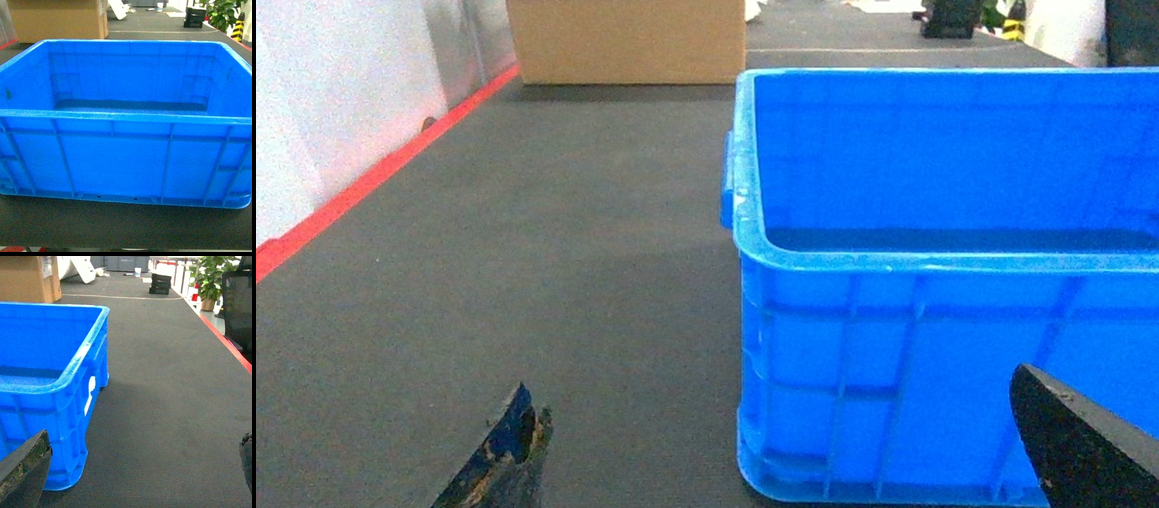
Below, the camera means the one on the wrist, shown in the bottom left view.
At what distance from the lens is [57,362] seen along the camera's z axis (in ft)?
1.837

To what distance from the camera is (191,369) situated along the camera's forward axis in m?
0.651

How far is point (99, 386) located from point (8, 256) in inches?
36.53

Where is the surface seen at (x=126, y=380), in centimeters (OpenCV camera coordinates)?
(0.1, -0.3, 57.3)

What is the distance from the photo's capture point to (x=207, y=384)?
575 millimetres

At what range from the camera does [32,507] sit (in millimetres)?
78

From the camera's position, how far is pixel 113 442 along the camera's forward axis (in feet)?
1.284

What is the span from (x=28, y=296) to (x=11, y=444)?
1.057 metres

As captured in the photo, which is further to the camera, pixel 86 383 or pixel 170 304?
pixel 170 304

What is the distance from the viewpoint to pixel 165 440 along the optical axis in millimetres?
399

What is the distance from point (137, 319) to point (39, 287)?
501 millimetres

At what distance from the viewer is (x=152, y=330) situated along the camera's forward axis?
945 millimetres

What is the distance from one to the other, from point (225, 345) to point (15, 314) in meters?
0.670

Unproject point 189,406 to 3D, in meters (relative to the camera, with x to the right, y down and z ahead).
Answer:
(0.132, 0.052, 0.490)

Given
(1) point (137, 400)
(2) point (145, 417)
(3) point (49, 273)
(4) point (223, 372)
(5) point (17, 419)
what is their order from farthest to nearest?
(3) point (49, 273), (4) point (223, 372), (1) point (137, 400), (2) point (145, 417), (5) point (17, 419)

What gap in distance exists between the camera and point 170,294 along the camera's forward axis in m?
1.641

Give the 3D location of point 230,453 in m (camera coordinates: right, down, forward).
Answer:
(0.170, 0.116, 0.379)

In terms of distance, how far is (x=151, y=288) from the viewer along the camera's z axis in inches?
63.19

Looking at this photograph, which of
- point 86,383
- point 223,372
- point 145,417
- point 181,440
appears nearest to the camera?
point 86,383

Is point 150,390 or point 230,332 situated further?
point 230,332

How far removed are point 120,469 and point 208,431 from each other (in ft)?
0.592

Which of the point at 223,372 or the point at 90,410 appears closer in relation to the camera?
the point at 90,410

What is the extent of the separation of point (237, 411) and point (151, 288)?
1327 mm
